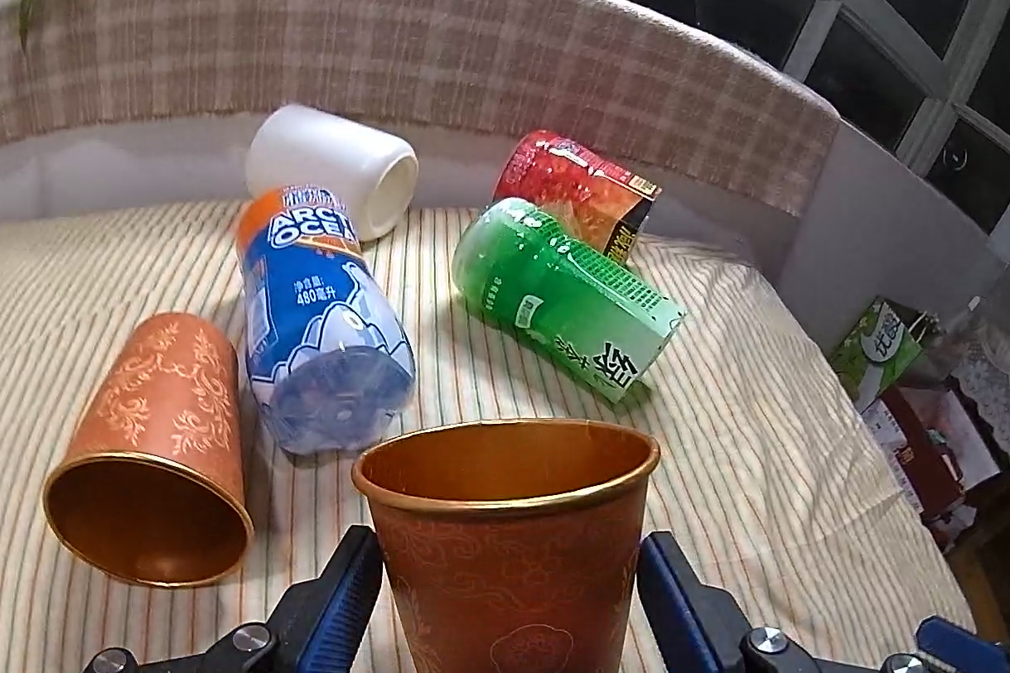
The green bottle at [533, 280] — how wide is it in reality, in centimeters?

5.8 centimetres

Which lies at a shorter distance from the camera: the orange metal cup at [510, 526] or the green bottle at [533, 280]?

The orange metal cup

